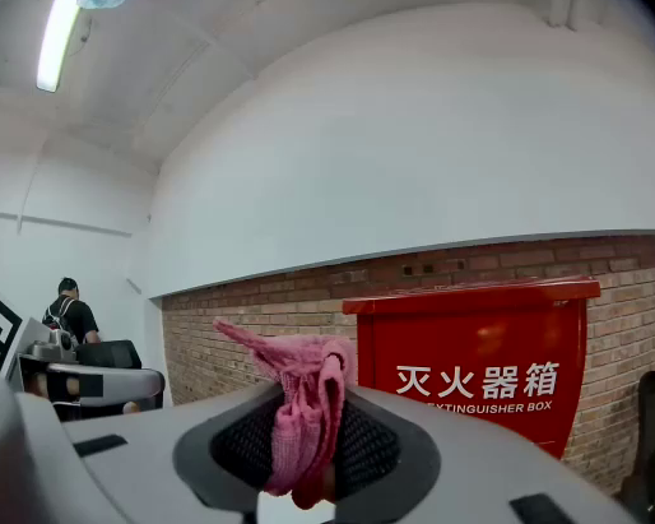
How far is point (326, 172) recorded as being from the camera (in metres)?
0.78

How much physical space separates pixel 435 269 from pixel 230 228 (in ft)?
3.33

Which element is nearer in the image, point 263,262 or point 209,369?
point 263,262

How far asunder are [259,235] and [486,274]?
3.129 feet

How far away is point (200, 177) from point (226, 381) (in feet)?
5.00

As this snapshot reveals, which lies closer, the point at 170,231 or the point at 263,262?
the point at 263,262

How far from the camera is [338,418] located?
0.232 ft

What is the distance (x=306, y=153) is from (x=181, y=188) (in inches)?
53.12

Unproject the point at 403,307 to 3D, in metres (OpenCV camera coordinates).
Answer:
(0.102, 0.059, 0.245)

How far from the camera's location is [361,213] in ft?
2.27

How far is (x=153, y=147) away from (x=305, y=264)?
8.570ft

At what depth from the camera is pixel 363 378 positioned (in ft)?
0.86

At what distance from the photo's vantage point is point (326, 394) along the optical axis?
72mm

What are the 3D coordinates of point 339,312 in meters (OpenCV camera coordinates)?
(0.053, 0.217, 0.801)

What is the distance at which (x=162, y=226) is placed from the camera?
60.04 inches

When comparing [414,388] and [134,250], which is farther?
[134,250]

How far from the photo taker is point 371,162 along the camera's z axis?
0.70 metres

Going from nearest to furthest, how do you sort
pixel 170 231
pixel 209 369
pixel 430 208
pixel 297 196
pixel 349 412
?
pixel 349 412
pixel 430 208
pixel 297 196
pixel 209 369
pixel 170 231

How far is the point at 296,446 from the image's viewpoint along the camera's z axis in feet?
0.21

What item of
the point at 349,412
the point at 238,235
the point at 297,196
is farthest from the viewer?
the point at 238,235

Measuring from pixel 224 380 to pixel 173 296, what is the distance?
1.03 metres

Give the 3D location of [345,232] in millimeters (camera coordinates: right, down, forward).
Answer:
(67, -107, 704)

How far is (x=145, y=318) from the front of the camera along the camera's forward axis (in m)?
1.48
